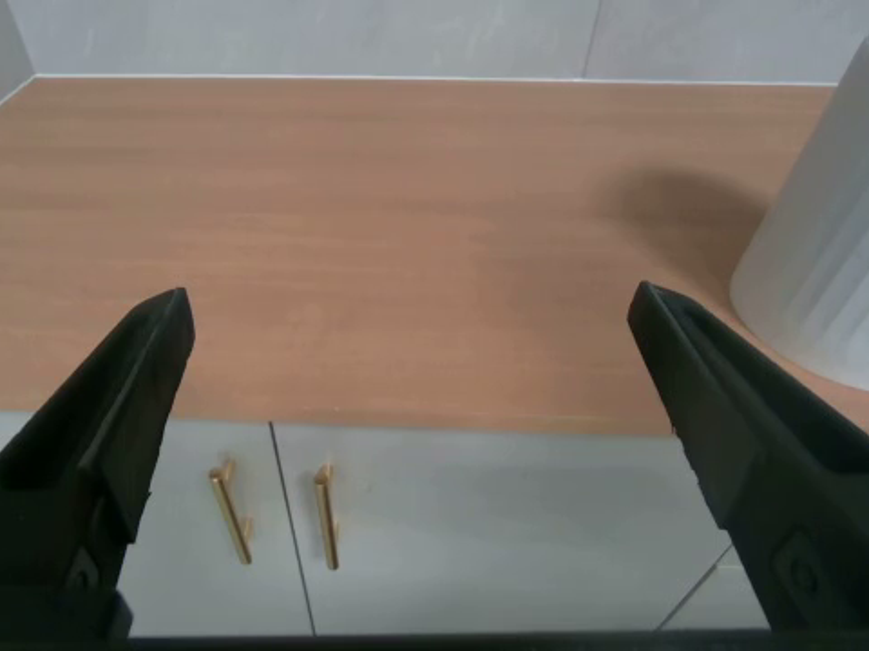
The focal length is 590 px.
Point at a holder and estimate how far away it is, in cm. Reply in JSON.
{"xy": [862, 235], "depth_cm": 36.9}
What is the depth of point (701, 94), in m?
0.854
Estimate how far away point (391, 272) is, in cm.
52.4
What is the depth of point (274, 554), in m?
0.611
